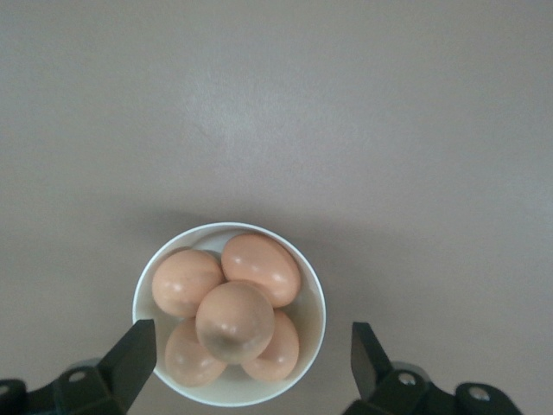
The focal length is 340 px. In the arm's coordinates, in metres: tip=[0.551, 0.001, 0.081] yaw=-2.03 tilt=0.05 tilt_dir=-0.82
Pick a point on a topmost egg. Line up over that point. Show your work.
Topmost egg: pixel (234, 321)
Going straight down, the gripper lands at: (257, 320)
Offset right in the picture: about -0.013 m
Offset up in the picture: about 0.001 m
Picture right, in the arm's axes = (cos(yaw), sin(yaw)) = (cos(-2.03), sin(-2.03)) = (-0.443, -0.896)
Picture up, in the arm's axes = (-sin(yaw), cos(yaw)) = (0.896, -0.443)
Move = offset right * picture right + offset up * picture up = -0.013 * (-0.443, -0.896) + 0.001 * (0.896, -0.443) = (0.007, 0.011) m
New position = tip + move = (0.551, 0.001) + (0.007, 0.011) = (0.558, 0.012) m
Distance to move = sqrt(0.007^2 + 0.011^2) = 0.013 m
Lined up already (within 0.02 m)? 0.013 < 0.02, so yes
